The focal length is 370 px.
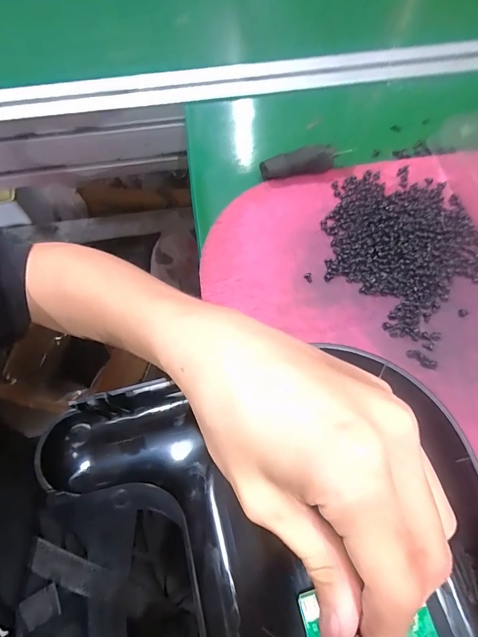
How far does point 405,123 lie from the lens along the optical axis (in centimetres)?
30.7

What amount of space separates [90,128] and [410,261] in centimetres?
30.7

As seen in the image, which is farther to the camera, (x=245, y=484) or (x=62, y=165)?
(x=62, y=165)

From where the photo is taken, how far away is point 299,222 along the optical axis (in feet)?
0.878

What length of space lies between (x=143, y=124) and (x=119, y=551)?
405mm

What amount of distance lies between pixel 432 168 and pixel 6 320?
0.335 metres

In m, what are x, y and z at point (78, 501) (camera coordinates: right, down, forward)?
(-0.083, 0.095, 0.189)

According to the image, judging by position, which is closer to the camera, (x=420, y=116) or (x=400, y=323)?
(x=400, y=323)

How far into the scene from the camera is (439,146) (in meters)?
0.295

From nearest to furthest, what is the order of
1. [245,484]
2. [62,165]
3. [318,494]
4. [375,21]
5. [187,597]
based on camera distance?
1. [318,494]
2. [245,484]
3. [187,597]
4. [62,165]
5. [375,21]

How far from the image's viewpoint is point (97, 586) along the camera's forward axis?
321 millimetres

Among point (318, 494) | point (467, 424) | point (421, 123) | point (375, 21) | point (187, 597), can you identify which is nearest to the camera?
point (318, 494)

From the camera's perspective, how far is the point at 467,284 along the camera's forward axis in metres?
0.248

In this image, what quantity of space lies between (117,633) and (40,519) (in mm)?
118

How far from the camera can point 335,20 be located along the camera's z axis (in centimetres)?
88.2

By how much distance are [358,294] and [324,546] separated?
0.160m

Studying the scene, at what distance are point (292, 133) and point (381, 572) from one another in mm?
308

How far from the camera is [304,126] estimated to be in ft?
1.008

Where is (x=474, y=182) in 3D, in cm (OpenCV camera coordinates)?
(18.0, -10.4, 28.0)

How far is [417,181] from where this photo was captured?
274 mm

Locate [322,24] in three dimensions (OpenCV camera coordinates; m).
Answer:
(0.202, -0.712, 0.886)

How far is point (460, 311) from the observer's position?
24.2 cm

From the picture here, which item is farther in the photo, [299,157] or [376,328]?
[299,157]
